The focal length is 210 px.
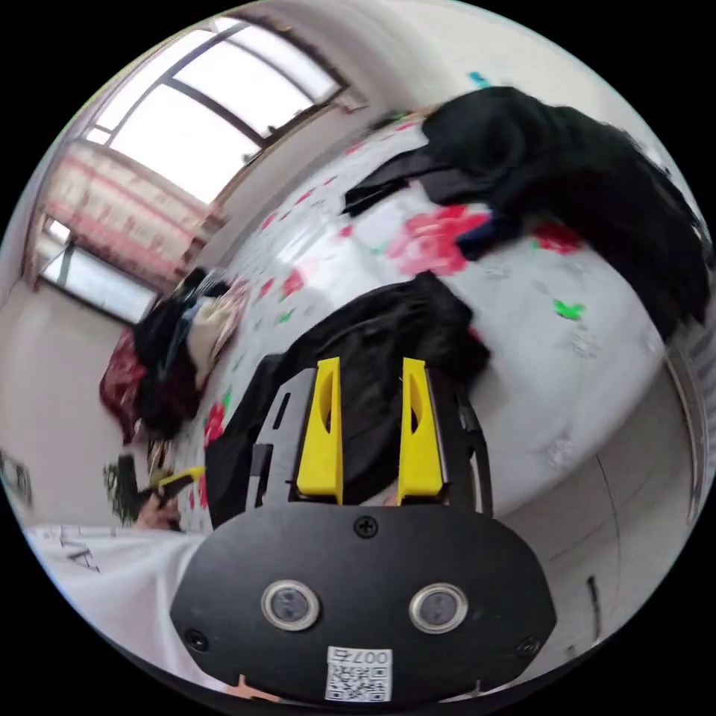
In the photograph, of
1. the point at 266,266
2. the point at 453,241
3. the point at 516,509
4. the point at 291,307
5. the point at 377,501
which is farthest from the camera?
the point at 266,266

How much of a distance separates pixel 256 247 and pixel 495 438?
153.2 cm

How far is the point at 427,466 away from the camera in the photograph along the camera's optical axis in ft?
0.21

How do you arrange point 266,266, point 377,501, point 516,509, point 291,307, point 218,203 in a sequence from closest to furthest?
point 516,509 < point 377,501 < point 291,307 < point 266,266 < point 218,203

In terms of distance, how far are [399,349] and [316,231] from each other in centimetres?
67.6

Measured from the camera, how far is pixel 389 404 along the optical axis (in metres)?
0.26

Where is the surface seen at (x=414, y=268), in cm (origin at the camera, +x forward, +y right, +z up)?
(36.5, 10.4, 18.2)

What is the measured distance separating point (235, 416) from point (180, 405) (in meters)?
0.61

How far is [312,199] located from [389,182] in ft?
2.13

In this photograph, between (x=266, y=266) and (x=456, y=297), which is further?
(x=266, y=266)

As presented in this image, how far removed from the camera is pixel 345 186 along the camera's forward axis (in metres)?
0.75

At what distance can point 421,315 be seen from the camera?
249 mm

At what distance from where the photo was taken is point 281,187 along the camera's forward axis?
4.723ft

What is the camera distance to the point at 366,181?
0.57 m

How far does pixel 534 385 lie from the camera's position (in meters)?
0.20

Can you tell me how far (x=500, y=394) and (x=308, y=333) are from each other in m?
0.33

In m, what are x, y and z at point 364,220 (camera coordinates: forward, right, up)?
(0.532, 0.015, 0.423)

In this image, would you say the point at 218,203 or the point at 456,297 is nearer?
the point at 456,297

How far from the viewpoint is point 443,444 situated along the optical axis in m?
0.07

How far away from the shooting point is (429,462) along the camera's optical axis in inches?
2.56

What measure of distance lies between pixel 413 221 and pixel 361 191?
0.31m

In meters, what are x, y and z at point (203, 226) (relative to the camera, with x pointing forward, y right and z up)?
(1.330, -1.405, 1.246)

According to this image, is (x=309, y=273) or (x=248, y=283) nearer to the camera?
(x=309, y=273)
